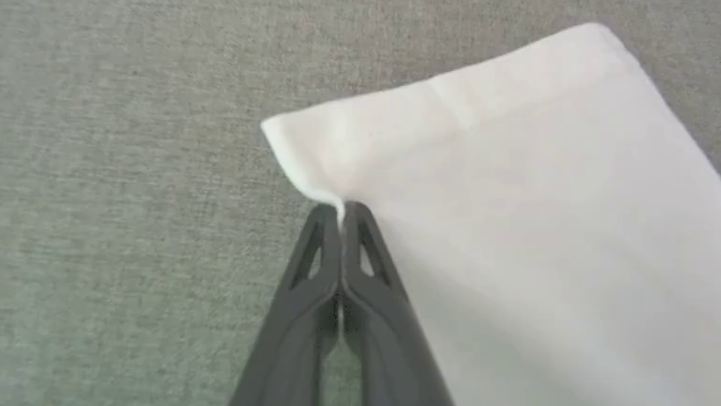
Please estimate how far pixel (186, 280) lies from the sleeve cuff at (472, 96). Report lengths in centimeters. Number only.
11.3
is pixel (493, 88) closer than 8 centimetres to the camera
no
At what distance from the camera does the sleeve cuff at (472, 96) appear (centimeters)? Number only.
16.5
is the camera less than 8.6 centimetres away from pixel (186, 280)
no
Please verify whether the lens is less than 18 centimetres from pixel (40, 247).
yes
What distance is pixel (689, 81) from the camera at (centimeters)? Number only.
16.9
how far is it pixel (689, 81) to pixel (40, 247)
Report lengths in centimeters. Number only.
23.1
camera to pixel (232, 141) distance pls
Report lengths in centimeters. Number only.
15.1
